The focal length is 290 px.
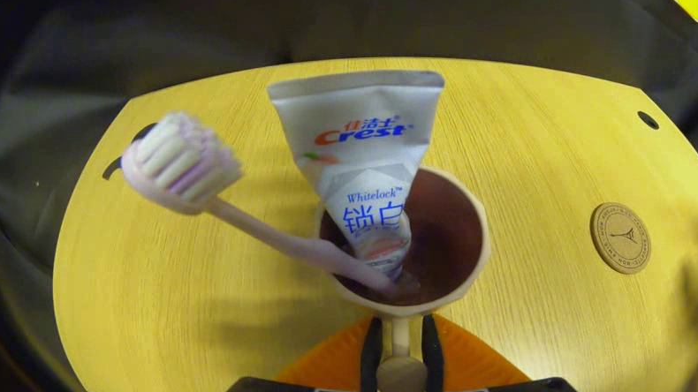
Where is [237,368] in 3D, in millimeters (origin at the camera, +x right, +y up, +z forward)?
(-90, -140, 159)

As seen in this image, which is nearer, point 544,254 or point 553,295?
point 553,295

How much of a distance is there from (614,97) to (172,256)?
0.710 m

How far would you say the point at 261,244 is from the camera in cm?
21.7

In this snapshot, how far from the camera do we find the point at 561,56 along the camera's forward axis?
0.307 m

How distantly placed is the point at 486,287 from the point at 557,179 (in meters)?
0.158

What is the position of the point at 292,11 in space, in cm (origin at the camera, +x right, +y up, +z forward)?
(-8.4, 25.0, 27.2)

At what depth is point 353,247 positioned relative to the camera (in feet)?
0.372

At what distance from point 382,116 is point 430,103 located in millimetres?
15

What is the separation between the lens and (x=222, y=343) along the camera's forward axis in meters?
0.171

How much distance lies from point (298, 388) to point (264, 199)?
0.191m

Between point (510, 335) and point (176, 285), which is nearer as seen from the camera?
point (510, 335)

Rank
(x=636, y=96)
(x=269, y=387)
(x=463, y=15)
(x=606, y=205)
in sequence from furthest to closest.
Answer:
1. (x=636, y=96)
2. (x=463, y=15)
3. (x=606, y=205)
4. (x=269, y=387)

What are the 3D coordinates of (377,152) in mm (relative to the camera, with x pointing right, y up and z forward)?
(9, 15, 86)

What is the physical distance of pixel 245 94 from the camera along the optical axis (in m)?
0.334

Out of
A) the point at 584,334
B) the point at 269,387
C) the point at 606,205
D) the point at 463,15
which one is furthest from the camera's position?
the point at 463,15

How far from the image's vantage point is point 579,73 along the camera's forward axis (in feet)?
1.110

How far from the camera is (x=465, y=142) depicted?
10.50 inches

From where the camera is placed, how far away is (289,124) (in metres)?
0.077

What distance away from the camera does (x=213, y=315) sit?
183 mm

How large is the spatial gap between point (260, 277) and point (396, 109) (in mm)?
178

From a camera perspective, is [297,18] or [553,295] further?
[297,18]

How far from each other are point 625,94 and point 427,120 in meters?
0.619
